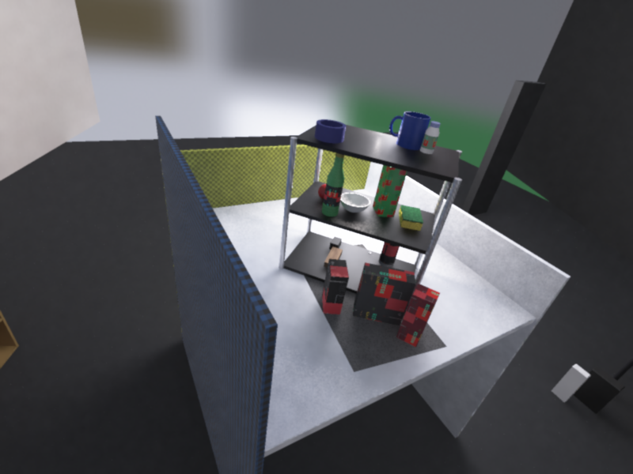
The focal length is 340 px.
Prompt: What distance is there between the box at (335, 286) and the mug at (411, 129)? [feet] No need to be exact.
Response: 2

Prompt: From where the camera is, is pixel (231, 201) the more distant one compared to the bottle at (430, 138)?
Response: yes

Prompt: How far is the box at (335, 286) from where the picture was taken? [feet] No need to be exact.
Response: 4

Prompt: What's the camera depth reading for the mug at (411, 129)? [feet] No need to be exact.
Response: 4

Prompt: Depth-wise, which is further back, pixel (360, 205) or pixel (491, 442)?
Response: pixel (491, 442)

Prompt: Find the depth of pixel (360, 184). [feet] No need to be exact.
Response: 7

Prompt: Which would the camera see as farther away: pixel (430, 271) or pixel (16, 366)?
Response: pixel (16, 366)

Prompt: Along the viewing direction, how far away is pixel (333, 227)? [feet] No need to be exact.
Response: 6

